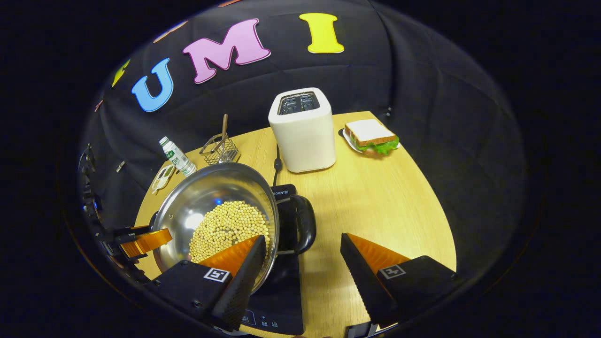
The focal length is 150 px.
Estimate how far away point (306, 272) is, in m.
0.20
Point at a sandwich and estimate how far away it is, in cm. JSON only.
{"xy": [374, 140], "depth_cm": 32.7}
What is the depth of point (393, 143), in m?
0.32
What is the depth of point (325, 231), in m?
0.26
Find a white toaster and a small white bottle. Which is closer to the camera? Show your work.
White toaster: at (301, 122), depth ≈ 25.7 cm
Small white bottle: at (186, 167), depth ≈ 46.2 cm
Comparison: 25.7 < 46.2
Answer: white toaster
